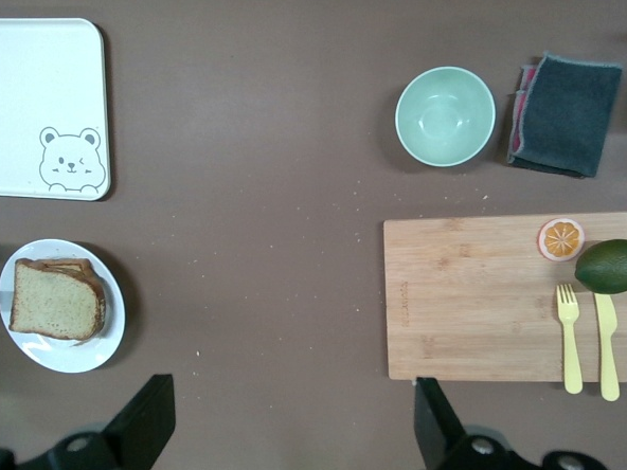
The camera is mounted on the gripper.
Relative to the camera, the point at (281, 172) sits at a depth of 602 mm.
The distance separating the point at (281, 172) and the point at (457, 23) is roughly 308 mm.
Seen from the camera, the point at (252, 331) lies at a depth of 649 mm.
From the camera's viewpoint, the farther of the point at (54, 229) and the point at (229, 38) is the point at (54, 229).
